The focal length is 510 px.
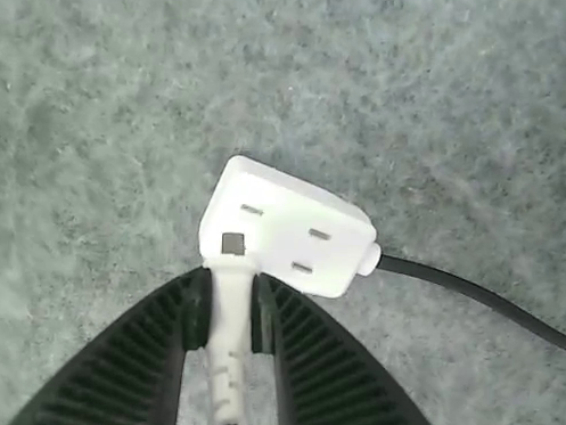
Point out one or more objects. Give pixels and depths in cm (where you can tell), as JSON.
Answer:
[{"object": "black cable", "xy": [485, 296]}, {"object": "white two-prong plug", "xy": [229, 325], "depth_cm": 12.8}, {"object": "white outlet socket", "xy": [292, 229], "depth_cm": 15.1}]

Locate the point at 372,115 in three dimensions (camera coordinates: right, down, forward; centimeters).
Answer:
(2.8, -3.1, 16.3)

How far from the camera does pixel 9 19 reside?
14.6 centimetres

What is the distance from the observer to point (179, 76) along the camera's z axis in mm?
155

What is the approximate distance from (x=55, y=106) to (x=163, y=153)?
0.035 meters

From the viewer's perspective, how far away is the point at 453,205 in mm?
175

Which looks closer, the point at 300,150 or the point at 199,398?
the point at 300,150

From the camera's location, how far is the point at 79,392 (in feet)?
0.279

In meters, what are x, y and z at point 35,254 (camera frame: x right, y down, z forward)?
(-0.083, 0.014, 0.172)

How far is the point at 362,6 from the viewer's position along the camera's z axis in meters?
0.151

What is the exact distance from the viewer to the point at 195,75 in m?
0.155

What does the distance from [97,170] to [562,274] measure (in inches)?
6.46

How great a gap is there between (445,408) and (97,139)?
0.163 m

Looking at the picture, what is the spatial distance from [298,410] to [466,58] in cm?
12.0

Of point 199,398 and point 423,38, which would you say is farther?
point 199,398

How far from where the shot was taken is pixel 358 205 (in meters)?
0.173

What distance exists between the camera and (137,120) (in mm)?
158

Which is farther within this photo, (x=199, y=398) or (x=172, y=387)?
(x=199, y=398)
